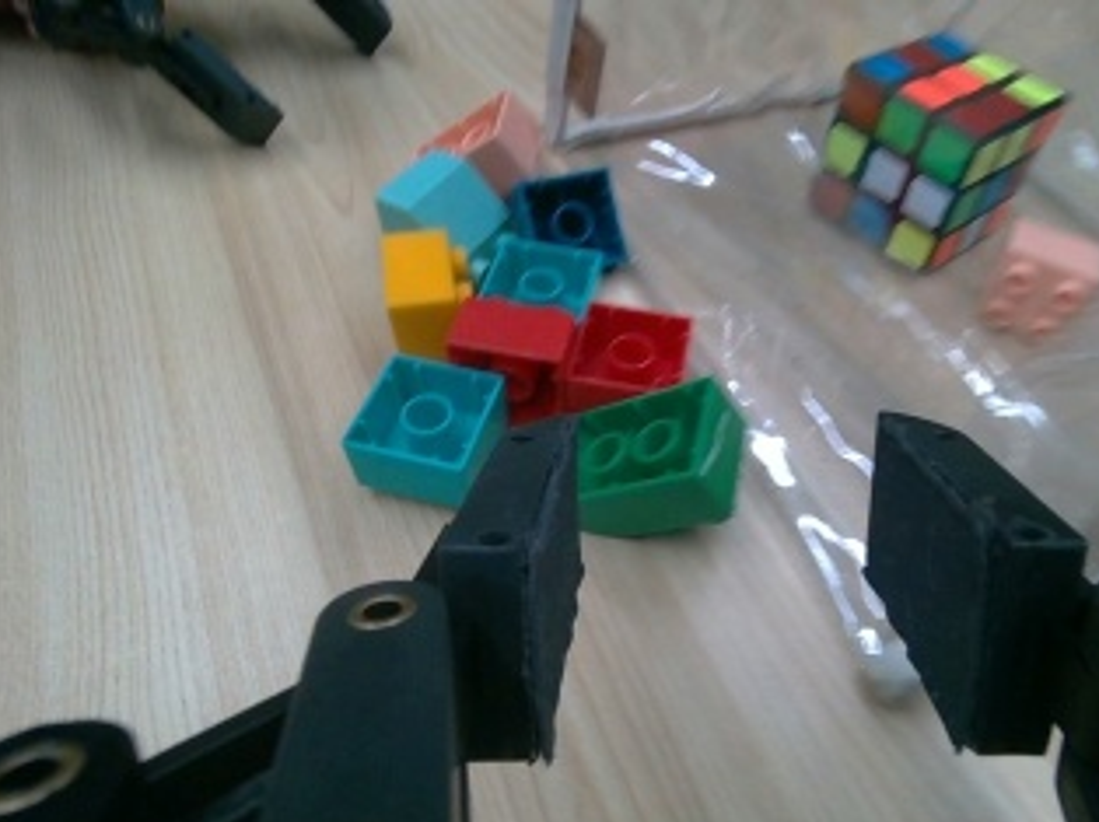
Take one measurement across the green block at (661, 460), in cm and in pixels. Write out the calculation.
True size ≈ 3.6 cm
Edge pixels: (661, 393), (661, 533)
Size in the image = 533 - 393 = 140 px
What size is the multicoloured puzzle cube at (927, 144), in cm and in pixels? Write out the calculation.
True size ≈ 7.5 cm
Edge pixels: (876, 247), (974, 50)
Size in the image = √((974 - 876)² + (247 - 50)²) = 220 px
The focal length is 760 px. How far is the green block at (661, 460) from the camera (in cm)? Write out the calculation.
Distance from the camera = focal length · true size / size in the image = 760 · 3.6 / 140 = 19.5 cm
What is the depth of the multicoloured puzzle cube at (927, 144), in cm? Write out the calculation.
Distance from the camera = focal length · true size / size in the image = 760 · 7.5 / 220 = 25.9 cm
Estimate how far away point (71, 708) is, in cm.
16.6
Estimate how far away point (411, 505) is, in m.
0.204
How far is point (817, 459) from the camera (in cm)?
22.5
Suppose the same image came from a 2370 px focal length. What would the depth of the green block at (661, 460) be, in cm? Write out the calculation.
Distance from the camera = focal length · true size / size in the image = 2370 · 3.6 / 140 = 60.9 cm
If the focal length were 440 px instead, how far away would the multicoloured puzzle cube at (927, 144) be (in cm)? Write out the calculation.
Distance from the camera = focal length · true size / size in the image = 440 · 7.5 / 220 = 15.0 cm
